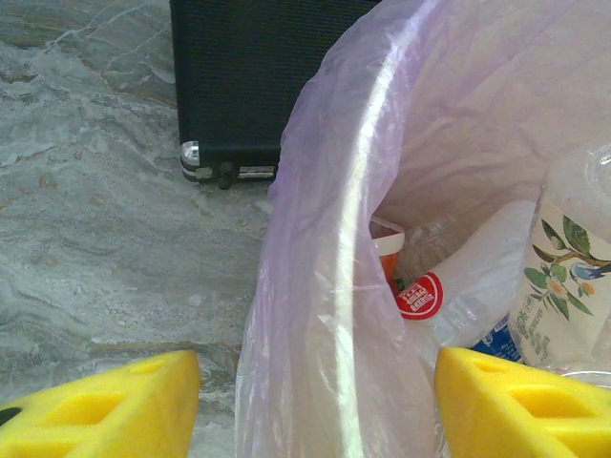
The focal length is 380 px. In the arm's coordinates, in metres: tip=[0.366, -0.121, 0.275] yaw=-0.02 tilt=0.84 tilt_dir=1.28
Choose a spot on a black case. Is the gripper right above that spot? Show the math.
Black case: at (258, 87)
Where the gripper would land: (315, 370)
Offset right in the picture ≈ -0.001 m
Offset up in the picture ≈ 0.241 m
Picture right, in the arm's axes = (cos(yaw), sin(yaw)) = (cos(-0.02), sin(-0.02)) = (1.000, -0.020)
Picture up, in the arm's axes = (-sin(yaw), cos(yaw)) = (0.020, 1.000)
Move = offset right × picture right + offset up × picture up = -0.001 × (1.000, -0.020) + 0.241 × (0.020, 1.000) = (0.004, 0.241) m
Target = tip + move = (0.366, -0.121) + (0.004, 0.241) = (0.370, 0.120) m
Distance to move = √(0.004² + 0.241²) = 0.241 m
Lined up (within 0.02 m)? 0.241 ≥ 0.02, so no
